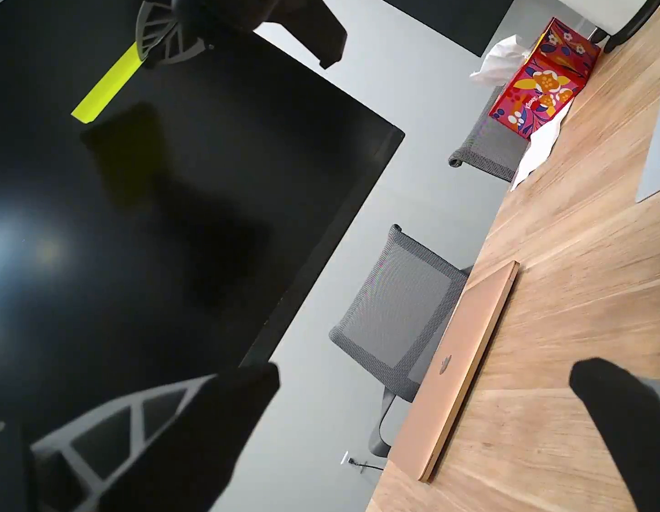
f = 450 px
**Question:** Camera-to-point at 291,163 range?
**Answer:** Roughly 0.37 m.

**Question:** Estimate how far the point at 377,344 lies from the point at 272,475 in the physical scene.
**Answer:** Roughly 1.32 m.

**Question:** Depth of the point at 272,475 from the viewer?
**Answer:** Its depth is about 2.31 m.

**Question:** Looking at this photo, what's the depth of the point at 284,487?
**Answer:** Somewhere near 2.30 m.

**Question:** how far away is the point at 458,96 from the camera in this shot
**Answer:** That's 2.22 m.

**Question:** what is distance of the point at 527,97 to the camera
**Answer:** 0.84 m.

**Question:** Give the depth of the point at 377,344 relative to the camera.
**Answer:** I'd say 1.41 m.

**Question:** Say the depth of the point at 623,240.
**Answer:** 0.34 m.

